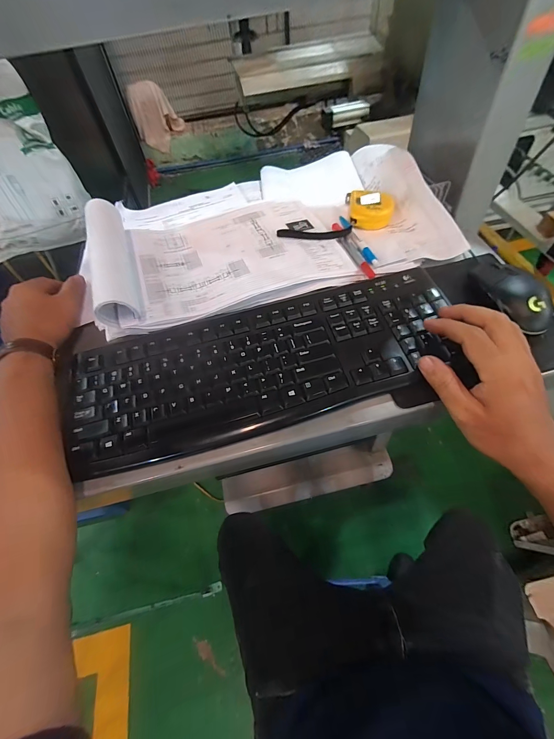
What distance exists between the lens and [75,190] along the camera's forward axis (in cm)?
57.9

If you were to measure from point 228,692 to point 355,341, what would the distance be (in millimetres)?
1341

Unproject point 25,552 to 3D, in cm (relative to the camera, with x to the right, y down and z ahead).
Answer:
(-19.6, 14.2, 23.6)

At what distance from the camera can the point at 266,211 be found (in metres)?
0.47

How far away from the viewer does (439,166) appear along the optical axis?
0.51m

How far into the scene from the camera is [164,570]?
44.37 inches

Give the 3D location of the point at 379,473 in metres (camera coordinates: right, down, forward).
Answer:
(0.399, 0.405, 1.181)

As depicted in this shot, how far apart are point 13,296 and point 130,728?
136.2cm

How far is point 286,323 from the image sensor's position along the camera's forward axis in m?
0.35

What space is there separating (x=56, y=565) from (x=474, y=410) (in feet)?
1.26

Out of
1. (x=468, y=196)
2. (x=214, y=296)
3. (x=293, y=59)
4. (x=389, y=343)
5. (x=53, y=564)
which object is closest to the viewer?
(x=53, y=564)

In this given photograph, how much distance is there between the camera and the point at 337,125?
1.59 m

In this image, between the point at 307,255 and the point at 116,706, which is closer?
the point at 307,255

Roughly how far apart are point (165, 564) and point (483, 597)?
3.414ft

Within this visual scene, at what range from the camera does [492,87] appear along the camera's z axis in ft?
1.24

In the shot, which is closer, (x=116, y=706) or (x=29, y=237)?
(x=29, y=237)

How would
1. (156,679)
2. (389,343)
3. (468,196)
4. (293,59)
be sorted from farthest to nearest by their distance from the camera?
(293,59) > (156,679) > (468,196) > (389,343)

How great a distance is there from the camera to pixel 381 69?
183.2 cm

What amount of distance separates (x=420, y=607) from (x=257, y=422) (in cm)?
50.2

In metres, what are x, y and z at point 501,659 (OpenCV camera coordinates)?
(0.351, 0.453, 0.473)

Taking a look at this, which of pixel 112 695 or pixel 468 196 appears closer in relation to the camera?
pixel 468 196

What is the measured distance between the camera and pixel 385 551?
1.26m

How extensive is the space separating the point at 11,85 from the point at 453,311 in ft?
2.43
